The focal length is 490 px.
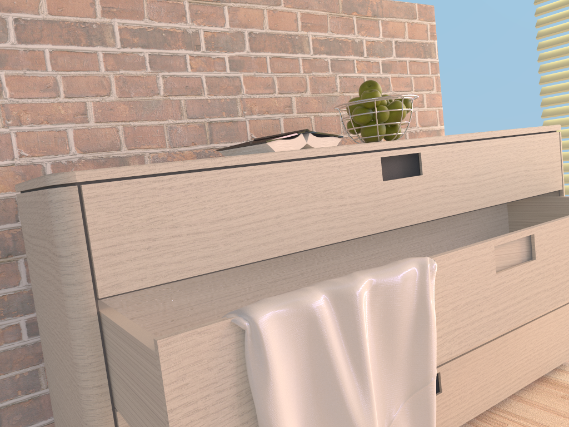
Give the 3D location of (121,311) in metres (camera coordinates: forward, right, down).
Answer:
(0.77, -0.25, 0.15)

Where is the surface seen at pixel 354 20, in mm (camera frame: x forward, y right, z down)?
(1436, 203, -563)

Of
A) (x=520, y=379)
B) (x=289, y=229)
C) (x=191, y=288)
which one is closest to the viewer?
(x=289, y=229)

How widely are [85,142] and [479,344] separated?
3.06ft

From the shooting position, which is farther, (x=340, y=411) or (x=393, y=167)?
(x=393, y=167)

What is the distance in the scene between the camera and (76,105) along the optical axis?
102 cm

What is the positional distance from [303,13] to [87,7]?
1.86ft

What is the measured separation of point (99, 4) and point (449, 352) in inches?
37.7

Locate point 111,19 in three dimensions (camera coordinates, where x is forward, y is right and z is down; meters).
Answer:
(1.06, -0.37, -0.41)

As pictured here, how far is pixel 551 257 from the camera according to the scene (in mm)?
802

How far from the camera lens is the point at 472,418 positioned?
103cm

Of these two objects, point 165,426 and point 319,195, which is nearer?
point 165,426

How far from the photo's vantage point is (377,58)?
149 centimetres

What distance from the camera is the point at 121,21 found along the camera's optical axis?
1.07 meters

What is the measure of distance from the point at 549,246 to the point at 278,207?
445mm

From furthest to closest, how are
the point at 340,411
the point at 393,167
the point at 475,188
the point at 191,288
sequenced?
the point at 475,188
the point at 393,167
the point at 191,288
the point at 340,411

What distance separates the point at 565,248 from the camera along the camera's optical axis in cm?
83

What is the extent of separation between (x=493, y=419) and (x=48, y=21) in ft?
4.07

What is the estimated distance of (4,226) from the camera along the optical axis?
37.5 inches

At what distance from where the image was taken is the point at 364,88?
46.2 inches

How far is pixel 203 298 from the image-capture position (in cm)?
84

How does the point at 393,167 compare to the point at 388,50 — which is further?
the point at 388,50

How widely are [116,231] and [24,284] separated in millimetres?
475
